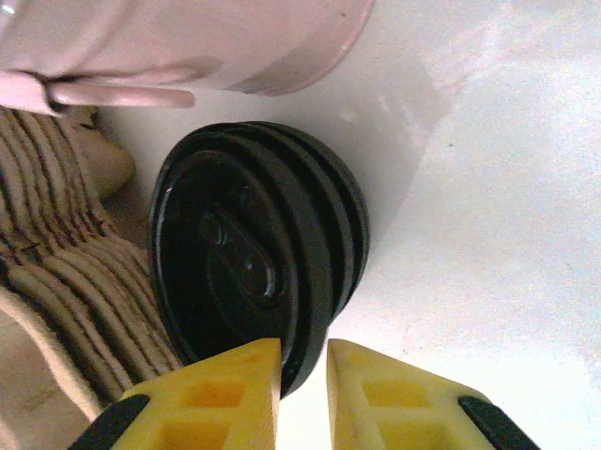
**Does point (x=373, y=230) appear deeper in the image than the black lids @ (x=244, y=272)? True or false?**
true

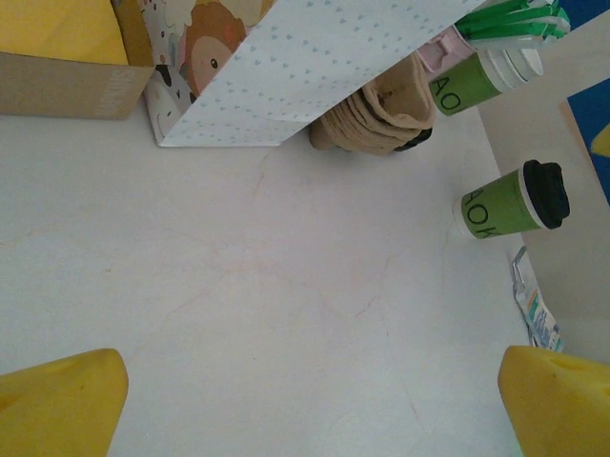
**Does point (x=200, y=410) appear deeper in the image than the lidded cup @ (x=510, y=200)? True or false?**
false

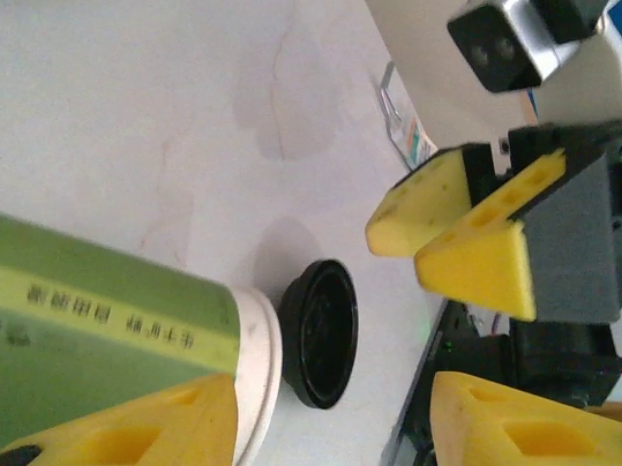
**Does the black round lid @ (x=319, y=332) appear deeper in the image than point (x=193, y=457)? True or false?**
true

